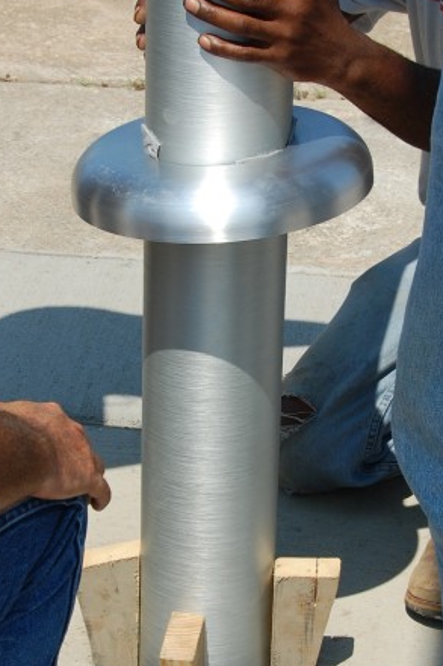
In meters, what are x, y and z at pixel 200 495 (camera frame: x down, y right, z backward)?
(0.22, -0.03, -2.30)

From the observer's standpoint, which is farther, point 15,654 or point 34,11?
point 34,11

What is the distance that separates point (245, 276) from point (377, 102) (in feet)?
1.05

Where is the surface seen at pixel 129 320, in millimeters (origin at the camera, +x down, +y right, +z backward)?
(-27, -197, -3629)

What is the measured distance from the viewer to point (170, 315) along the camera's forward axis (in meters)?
2.20

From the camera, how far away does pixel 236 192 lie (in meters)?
2.04

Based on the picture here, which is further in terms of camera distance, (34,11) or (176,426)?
(34,11)

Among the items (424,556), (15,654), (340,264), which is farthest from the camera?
(340,264)

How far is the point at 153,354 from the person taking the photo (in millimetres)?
2252

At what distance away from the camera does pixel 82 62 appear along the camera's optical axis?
505 cm

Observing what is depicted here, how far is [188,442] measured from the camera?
226 cm

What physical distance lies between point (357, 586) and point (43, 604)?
39.5 inches

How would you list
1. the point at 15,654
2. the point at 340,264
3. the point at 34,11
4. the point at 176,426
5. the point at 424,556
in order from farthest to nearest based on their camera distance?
the point at 34,11, the point at 340,264, the point at 424,556, the point at 176,426, the point at 15,654

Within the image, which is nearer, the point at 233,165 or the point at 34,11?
the point at 233,165

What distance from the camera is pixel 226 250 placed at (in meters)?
2.14

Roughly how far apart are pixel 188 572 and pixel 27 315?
4.45ft

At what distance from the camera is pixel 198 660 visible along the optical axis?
236cm

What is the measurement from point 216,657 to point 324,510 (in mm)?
658

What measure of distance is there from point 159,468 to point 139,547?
19 centimetres

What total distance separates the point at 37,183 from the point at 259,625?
2.02 m

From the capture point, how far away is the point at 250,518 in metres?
2.35

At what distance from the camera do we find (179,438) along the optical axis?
2.27m

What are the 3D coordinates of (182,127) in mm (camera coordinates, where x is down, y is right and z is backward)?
(-252, -48, -2101)
